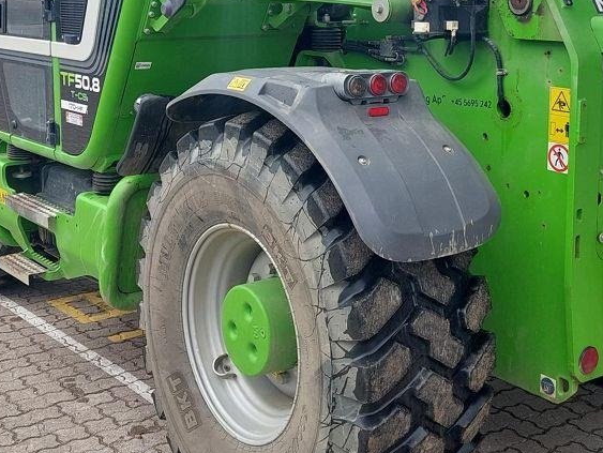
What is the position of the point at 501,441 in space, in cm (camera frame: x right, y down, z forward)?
(79, 83, 385)

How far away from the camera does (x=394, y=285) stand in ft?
9.09

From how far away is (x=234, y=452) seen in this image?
3.20m

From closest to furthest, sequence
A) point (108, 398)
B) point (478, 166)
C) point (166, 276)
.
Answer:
point (478, 166) → point (166, 276) → point (108, 398)

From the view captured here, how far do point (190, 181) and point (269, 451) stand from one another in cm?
90

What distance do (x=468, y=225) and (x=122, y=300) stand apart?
1753 millimetres

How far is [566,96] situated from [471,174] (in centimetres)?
40

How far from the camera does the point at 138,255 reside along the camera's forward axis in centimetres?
398

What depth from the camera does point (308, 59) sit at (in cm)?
404

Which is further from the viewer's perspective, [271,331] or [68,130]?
[68,130]

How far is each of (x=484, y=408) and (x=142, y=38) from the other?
6.35ft

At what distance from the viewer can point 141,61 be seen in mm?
3817

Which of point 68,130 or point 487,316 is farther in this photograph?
point 68,130

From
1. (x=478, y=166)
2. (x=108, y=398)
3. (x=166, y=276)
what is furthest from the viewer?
(x=108, y=398)

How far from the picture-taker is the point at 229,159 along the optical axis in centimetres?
305

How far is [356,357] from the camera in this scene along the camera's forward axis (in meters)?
2.73

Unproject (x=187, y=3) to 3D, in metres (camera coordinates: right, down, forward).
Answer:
(-0.43, -0.84, 3.56)

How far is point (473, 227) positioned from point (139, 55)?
66.8 inches

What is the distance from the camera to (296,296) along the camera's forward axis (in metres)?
2.88

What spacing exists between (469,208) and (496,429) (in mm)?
1486

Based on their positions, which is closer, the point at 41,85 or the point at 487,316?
the point at 487,316

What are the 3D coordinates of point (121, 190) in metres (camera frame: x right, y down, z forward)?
(-0.72, -0.15, 3.85)

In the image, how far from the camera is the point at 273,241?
293 centimetres
